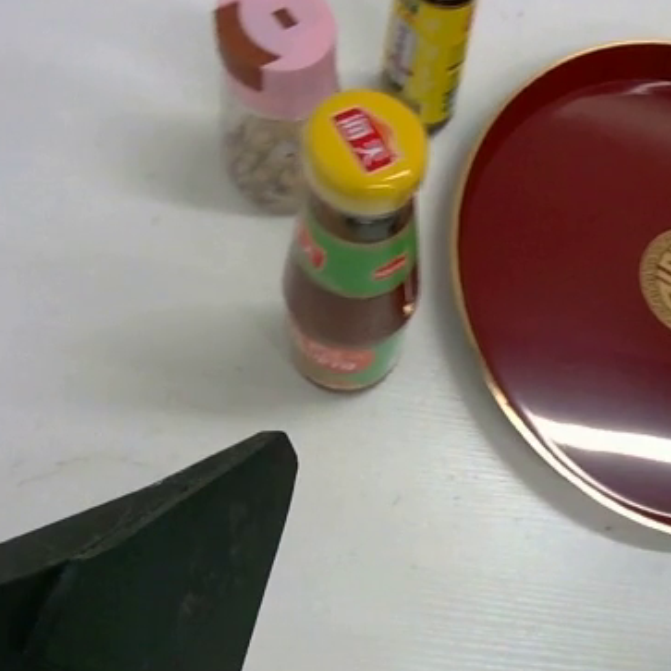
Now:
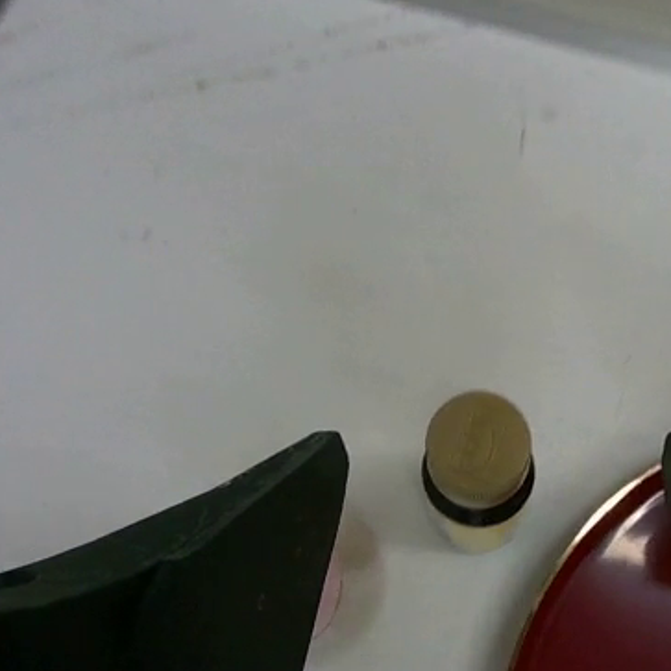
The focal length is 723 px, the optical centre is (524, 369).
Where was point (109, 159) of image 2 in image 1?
out of view
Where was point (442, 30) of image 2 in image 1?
out of view
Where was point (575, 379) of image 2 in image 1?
[482, 25]
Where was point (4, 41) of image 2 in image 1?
out of view
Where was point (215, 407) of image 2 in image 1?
[179, 30]
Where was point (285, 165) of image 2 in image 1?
out of view
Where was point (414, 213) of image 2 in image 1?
out of view
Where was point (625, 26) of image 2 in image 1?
out of view
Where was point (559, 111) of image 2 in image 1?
out of view
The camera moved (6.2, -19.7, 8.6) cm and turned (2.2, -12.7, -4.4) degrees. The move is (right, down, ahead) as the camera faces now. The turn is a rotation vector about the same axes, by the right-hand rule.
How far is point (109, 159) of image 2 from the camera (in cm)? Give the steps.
Same point in image 1: out of view, so can't triangulate
Depth by eye ≈ 37.1 cm
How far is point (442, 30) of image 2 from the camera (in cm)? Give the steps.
Same point in image 1: out of view, so can't triangulate
Depth by eye ≈ 40.8 cm
